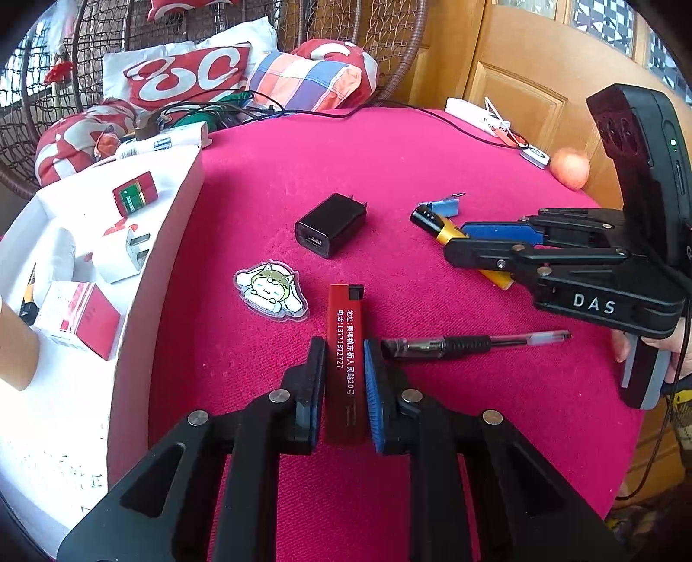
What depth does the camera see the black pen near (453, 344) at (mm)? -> approx. 131 mm
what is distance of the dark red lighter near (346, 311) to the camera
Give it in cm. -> approx. 13.0 cm
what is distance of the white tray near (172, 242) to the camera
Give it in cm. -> approx. 14.5 cm
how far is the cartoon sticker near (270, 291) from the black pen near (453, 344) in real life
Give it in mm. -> approx. 101 mm
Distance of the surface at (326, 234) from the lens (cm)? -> approx. 15.9 cm
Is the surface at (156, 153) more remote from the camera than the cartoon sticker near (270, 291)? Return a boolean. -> true
